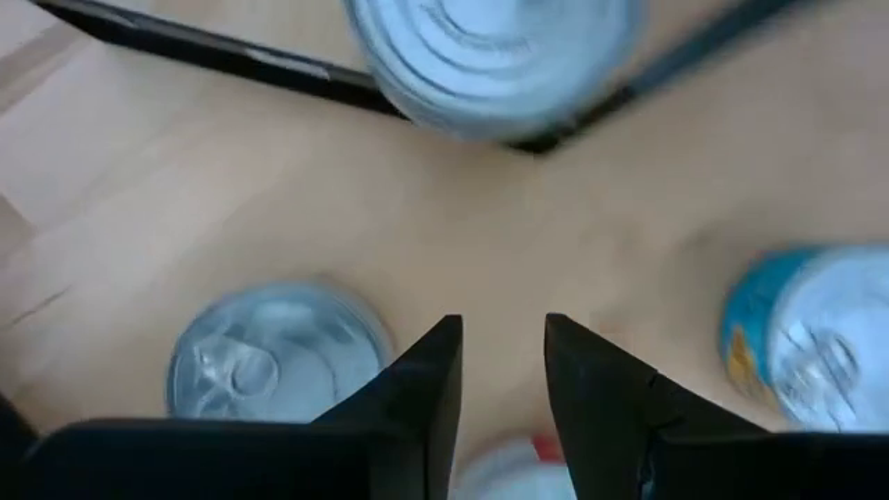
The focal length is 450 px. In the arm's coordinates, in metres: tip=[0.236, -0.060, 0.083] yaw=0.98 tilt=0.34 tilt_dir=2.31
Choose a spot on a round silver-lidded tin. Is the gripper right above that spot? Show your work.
Round silver-lidded tin: at (279, 352)
Spot straight below the gripper: (453, 291)
Gap right in the image ≈ -0.072 m
Gap up in the image ≈ -0.020 m
Image right, in the arm's axes = (cos(yaw), sin(yaw)) = (cos(0.98), sin(0.98)) = (0.557, 0.830)
Image up, in the arm's axes = (-sin(yaw), cos(yaw)) = (-0.830, 0.557)
Move = gap right × image right + gap up × image up = -0.072 × (0.557, 0.830) + (-0.020) × (-0.830, 0.557) = (-0.024, -0.071) m
Target = tip + move = (0.236, -0.060) + (-0.024, -0.071) = (0.212, -0.131) m
Distance to move = √((-0.024)² + (-0.071)²) = 0.075 m
Lined up (within 0.02 m)? 0.075 ≥ 0.02, so no
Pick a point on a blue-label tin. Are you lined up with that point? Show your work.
Blue-label tin: at (803, 335)
Spot straight below the gripper: (453, 291)
Gap right in the image ≈ 0.144 m
Gap up in the image ≈ -0.017 m
Image right, in the arm's axes = (cos(yaw), sin(yaw)) = (cos(0.98), sin(0.98)) = (0.557, 0.830)
Image up, in the arm's axes = (-sin(yaw), cos(yaw)) = (-0.830, 0.557)
Move = gap right × image right + gap up × image up = 0.144 × (0.557, 0.830) + (-0.017) × (-0.830, 0.557) = (0.094, 0.110) m
Target = tip + move = (0.236, -0.060) + (0.094, 0.110) = (0.330, 0.050) m
Distance to move = √(0.094² + 0.110²) = 0.145 m
Lined up (within 0.02 m)? 0.145 ≥ 0.02, so no
